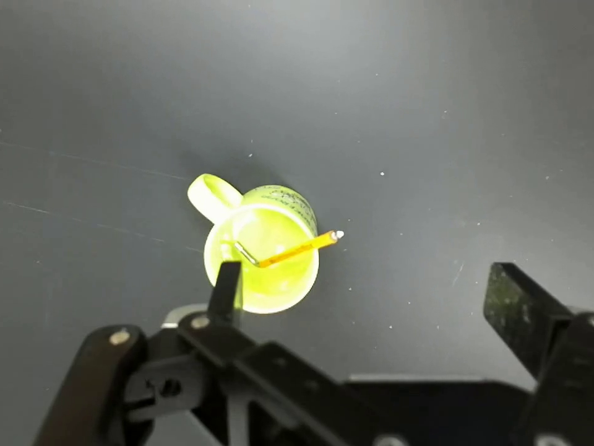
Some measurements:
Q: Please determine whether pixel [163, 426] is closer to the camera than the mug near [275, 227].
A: no
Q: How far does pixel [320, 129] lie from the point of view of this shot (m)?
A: 0.41
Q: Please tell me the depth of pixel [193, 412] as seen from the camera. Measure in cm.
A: 11
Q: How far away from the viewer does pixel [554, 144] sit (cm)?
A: 41
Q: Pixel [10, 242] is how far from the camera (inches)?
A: 17
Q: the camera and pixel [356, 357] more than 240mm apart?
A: yes
